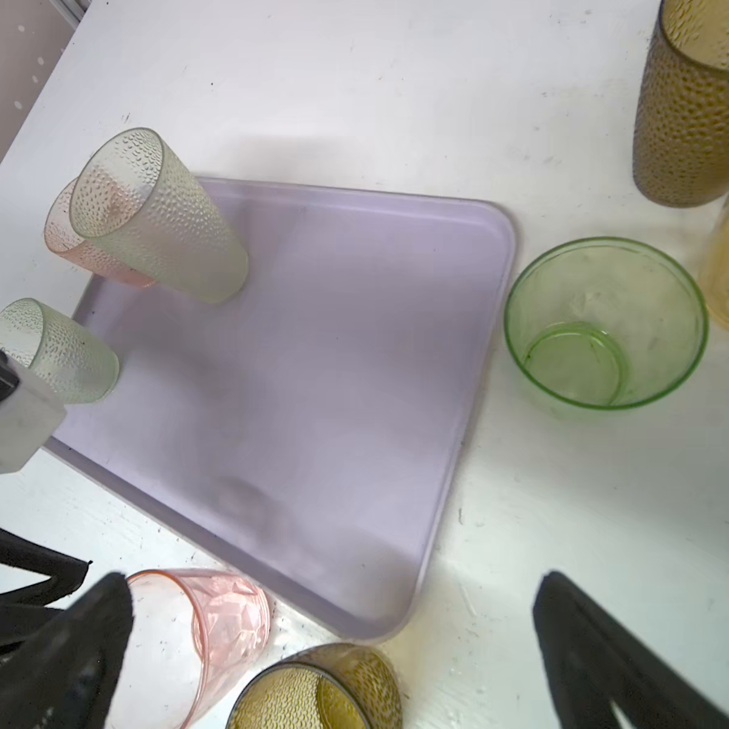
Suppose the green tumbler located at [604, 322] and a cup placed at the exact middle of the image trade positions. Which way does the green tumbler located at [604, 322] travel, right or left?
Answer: left
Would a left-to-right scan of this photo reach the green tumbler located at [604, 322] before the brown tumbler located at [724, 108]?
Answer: yes
